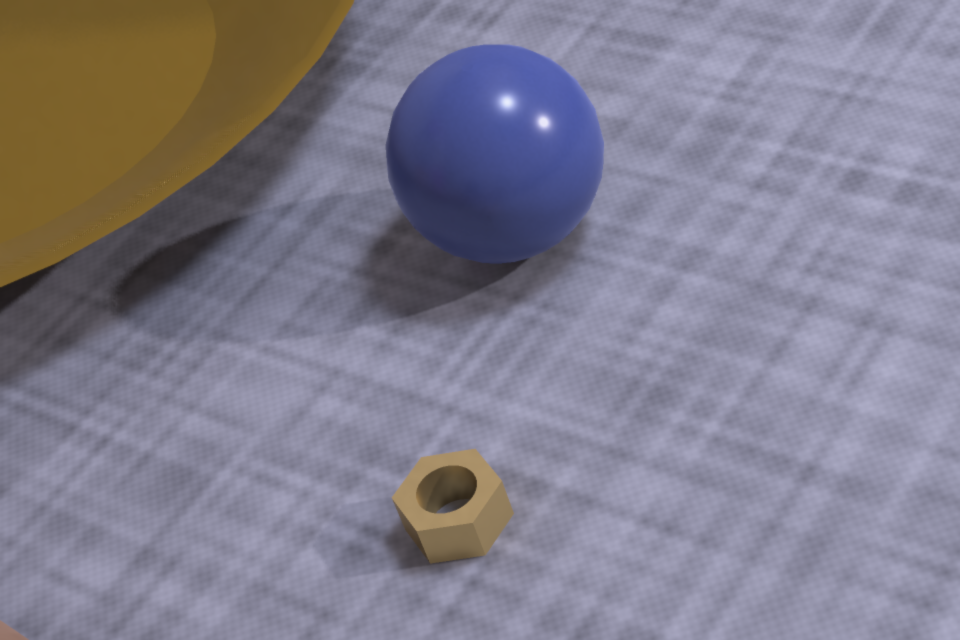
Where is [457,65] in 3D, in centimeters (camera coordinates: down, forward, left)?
(-4.5, 35.1, 0.4)

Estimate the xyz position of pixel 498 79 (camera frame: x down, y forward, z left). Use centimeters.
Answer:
(-4.2, 34.7, -0.3)

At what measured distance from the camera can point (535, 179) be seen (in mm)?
345

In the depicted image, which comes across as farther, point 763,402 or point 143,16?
point 143,16

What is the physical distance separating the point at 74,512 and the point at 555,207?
10.1 cm

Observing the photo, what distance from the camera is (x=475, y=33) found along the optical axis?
42.8 centimetres

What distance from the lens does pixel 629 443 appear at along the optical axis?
330 mm

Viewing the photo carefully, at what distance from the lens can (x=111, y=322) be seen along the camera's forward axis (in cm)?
38.8

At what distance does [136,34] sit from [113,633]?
17.3cm

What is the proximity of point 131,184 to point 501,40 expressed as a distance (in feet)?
0.276

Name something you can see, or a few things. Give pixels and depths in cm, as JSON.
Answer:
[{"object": "ball", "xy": [494, 153], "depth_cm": 34.3}]

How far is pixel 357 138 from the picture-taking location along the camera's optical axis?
0.412m

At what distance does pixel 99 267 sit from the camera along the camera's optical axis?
0.402m

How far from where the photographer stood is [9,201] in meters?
0.420

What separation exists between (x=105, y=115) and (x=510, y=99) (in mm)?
125

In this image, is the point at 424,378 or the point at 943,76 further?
the point at 943,76

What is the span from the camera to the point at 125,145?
16.69 inches
